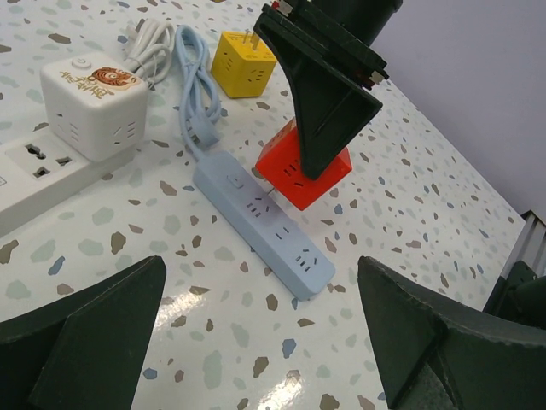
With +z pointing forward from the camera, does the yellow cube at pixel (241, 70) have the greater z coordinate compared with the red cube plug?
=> Yes.
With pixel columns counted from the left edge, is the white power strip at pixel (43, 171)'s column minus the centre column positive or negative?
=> Negative.
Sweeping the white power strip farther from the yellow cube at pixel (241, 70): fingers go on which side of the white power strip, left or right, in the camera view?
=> Right.
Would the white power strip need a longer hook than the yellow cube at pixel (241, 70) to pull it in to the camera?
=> No.
